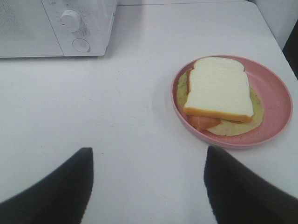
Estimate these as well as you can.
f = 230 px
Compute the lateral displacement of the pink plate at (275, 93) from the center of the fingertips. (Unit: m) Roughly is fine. right 0.24 m
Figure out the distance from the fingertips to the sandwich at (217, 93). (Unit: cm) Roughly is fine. 30 cm
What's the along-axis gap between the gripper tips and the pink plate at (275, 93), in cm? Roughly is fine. 31 cm
